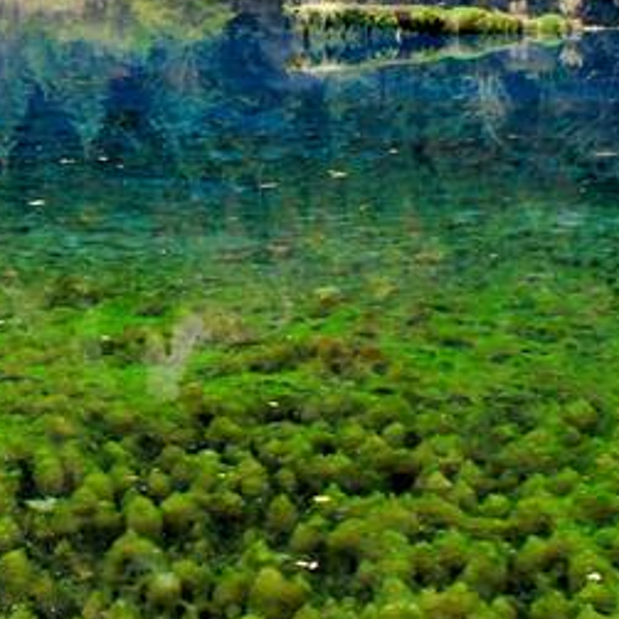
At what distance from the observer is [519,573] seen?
808 centimetres

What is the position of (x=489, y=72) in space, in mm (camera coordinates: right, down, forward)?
(3483, -4607, 31140)

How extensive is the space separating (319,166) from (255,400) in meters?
9.84

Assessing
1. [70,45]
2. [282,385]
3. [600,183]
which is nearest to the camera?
[282,385]

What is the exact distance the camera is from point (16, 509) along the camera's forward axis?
9.00m

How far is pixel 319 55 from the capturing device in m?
35.1

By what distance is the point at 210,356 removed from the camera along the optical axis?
1170cm

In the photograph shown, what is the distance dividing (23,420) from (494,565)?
365cm

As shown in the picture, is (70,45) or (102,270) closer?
(102,270)

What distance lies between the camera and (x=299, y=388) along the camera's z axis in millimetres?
10901

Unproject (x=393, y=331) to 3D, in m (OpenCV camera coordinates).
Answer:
(0.63, 0.17, 12.26)

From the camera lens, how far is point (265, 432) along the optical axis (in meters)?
10.0

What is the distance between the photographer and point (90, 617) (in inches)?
303

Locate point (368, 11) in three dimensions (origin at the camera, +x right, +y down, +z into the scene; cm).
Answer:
(146, -736, 3916)

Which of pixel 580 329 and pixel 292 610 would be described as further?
pixel 580 329

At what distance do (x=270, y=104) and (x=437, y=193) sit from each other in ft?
30.7

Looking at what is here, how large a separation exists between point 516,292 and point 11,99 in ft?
56.4

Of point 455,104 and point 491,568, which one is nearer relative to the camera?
point 491,568

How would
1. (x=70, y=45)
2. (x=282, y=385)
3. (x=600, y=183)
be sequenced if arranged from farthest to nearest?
(x=70, y=45) > (x=600, y=183) > (x=282, y=385)

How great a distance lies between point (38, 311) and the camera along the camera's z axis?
13111 millimetres

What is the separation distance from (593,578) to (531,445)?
5.51 feet

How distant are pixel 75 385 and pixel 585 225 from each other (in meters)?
6.89

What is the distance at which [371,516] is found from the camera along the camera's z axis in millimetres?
8611
